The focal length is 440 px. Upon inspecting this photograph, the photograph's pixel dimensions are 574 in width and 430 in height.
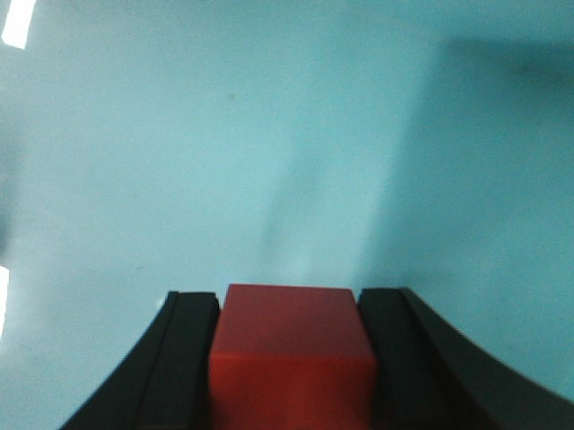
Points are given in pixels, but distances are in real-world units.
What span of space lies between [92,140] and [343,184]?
0.085 meters

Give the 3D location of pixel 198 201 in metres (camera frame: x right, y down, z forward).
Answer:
(-0.030, 0.000, 0.153)

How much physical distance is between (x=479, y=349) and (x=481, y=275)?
8.0cm

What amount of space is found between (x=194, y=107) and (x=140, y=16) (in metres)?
0.032

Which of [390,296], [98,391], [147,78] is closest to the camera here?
[98,391]

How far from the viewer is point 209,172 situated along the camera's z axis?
0.151 meters

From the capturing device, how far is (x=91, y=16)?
14.0 centimetres

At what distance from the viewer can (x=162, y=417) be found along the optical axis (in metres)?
0.073

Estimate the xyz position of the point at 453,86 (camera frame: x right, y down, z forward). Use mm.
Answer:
(55, -38, 147)

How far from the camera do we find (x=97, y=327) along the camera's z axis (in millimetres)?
161

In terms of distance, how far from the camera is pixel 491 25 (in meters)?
0.138

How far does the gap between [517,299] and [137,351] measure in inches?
5.30

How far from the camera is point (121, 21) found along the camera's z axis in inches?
5.53

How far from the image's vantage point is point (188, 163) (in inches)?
5.91

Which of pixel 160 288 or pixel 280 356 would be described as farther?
pixel 160 288

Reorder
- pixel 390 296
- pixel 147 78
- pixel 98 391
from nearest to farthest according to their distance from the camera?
pixel 98 391 → pixel 390 296 → pixel 147 78

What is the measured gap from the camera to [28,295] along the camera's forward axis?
15.8 cm

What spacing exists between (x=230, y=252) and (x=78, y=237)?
0.171 ft

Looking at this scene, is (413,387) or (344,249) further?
(344,249)

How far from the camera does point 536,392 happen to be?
0.073m

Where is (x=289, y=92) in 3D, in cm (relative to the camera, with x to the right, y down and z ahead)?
(0.1, -3.6, 14.6)

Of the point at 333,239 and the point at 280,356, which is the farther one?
the point at 333,239

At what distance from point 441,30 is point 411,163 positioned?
43 mm
